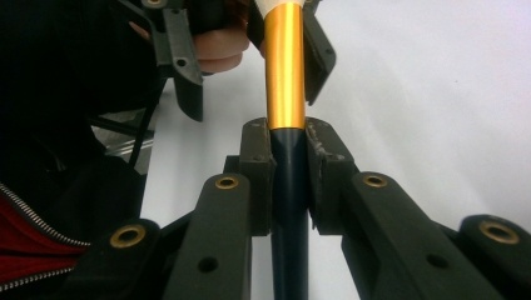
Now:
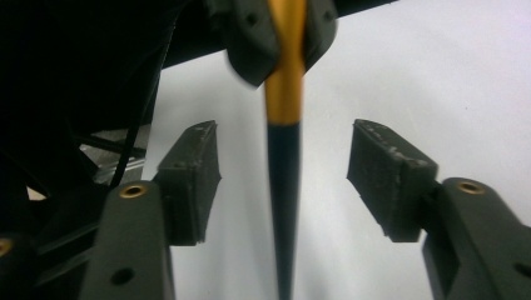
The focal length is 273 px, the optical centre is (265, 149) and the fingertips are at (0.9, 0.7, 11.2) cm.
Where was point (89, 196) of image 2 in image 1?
[104, 167]
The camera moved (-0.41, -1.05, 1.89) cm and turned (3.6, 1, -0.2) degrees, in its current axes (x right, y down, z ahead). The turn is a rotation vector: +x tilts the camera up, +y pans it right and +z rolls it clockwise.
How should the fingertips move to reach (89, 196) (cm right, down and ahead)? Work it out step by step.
Match in image 1: (104, 167)
Lens distortion: small
With the camera's turn undone = (104, 167) rotated by (-3.6, -1, 0.2) degrees = (96, 184)
Parallax in y = 184 − 196 = -12 px
Pixels from centre = 184 − 149 = 35 px
Depth = (focal length × move down − pixels from centre × move ahead) ÷ parallax = (273 × (-1.05) − 35 × 1.89) ÷ (-12) = (-286.65 − 66.15) ÷ (-12) = -352.8 ÷ (-12) = 29.4 cm
Right of the camera ≈ -19.1 cm
Down from the camera ≈ 5.1 cm
Offset = (right, down, depth) − fingertips = (-19.1, 5.1, 29.4) − (0.9, 0.7, 11.2) = (-20.0, 4.4, 18.2) cm
Would closing now pinch that exact spot? no
